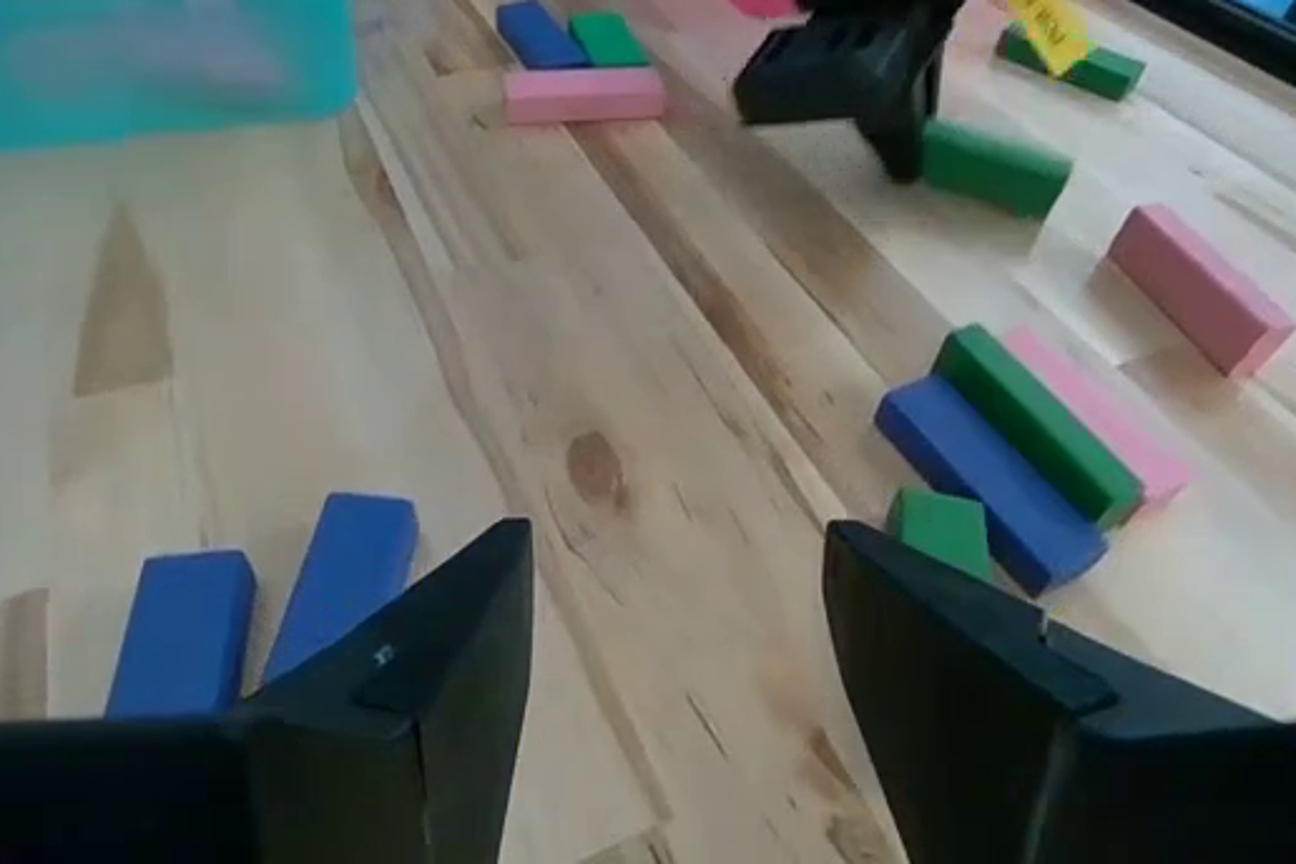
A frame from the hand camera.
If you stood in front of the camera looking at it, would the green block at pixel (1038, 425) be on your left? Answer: yes
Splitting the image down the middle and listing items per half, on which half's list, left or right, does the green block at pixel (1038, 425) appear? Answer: right
